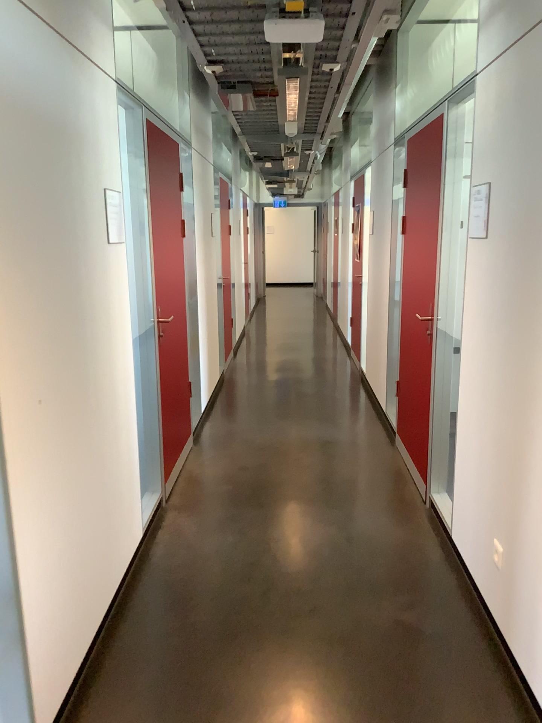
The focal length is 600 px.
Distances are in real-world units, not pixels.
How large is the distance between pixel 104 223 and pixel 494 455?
1748 mm

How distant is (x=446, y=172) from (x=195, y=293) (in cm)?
216

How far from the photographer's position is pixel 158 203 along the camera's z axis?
344 cm

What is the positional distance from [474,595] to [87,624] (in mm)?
1557

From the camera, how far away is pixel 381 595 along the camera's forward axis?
2.56 metres

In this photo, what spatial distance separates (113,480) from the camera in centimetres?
246

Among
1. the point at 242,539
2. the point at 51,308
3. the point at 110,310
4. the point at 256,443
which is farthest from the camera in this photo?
the point at 256,443

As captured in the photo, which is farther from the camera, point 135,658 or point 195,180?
point 195,180

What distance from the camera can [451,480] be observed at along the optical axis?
297cm

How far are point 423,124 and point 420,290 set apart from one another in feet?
3.18

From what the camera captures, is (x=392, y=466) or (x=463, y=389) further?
(x=392, y=466)

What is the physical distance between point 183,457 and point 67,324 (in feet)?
7.58

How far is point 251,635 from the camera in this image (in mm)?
2328

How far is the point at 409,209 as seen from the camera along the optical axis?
12.7ft

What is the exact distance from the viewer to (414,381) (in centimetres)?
388

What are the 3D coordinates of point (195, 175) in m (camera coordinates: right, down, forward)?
(-0.59, -1.41, 4.77)

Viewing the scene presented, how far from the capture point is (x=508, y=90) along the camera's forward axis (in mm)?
2059

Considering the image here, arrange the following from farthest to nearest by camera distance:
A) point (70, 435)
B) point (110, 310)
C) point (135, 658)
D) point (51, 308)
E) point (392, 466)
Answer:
point (392, 466)
point (110, 310)
point (135, 658)
point (70, 435)
point (51, 308)

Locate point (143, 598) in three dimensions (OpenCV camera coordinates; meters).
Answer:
(-0.54, 1.04, 2.57)

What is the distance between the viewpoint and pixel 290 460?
4098 millimetres

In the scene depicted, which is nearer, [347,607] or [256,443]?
[347,607]

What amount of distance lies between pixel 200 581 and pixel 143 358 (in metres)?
1.17

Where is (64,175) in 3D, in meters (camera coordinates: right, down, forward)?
(-0.66, -0.57, 1.93)
